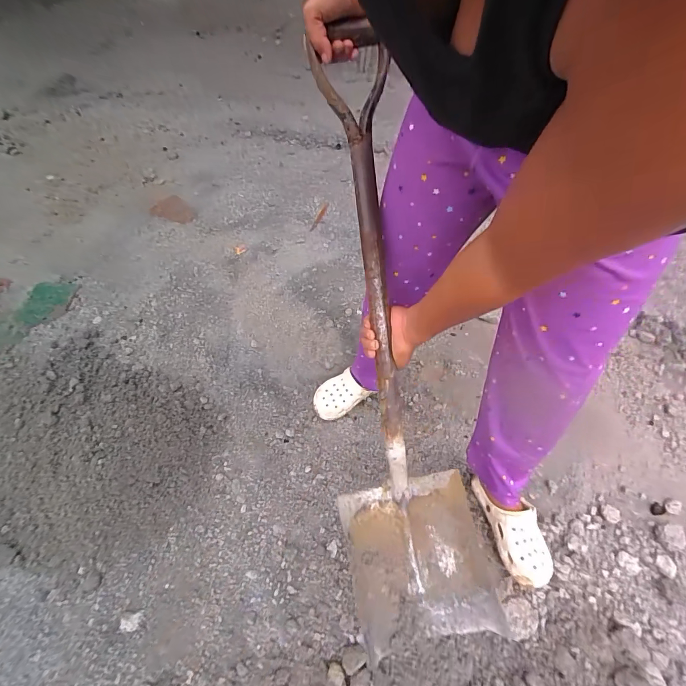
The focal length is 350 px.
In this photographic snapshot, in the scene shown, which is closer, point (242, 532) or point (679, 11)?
point (679, 11)

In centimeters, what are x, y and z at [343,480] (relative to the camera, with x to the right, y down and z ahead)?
(-0.3, 33.9, 86.5)

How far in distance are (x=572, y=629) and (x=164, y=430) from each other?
1.00 m

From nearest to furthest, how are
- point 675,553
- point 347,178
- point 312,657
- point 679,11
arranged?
point 679,11 → point 312,657 → point 675,553 → point 347,178

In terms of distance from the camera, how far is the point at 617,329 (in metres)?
0.46

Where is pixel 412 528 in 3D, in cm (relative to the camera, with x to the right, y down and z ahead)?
(12.0, 32.9, 63.2)

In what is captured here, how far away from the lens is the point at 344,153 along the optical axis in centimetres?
172.5

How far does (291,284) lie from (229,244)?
0.32m

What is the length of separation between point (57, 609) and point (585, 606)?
112.2 cm

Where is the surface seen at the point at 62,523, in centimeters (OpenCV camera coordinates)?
(-64.1, 41.1, 75.7)

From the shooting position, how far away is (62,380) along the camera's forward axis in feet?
3.12

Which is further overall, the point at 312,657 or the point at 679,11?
the point at 312,657

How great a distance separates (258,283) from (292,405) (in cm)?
49.1

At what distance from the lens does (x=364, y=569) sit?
1.953 feet

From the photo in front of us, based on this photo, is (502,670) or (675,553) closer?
(502,670)

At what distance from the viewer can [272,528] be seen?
31.10 inches

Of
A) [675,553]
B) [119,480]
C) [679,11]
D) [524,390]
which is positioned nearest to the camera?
[679,11]

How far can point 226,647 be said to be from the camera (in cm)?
68.1

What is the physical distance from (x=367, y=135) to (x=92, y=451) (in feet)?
2.87

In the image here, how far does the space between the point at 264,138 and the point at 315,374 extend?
1358 millimetres

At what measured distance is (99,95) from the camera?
1846mm

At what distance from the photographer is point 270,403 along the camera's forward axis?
997mm

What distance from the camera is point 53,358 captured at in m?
1.00
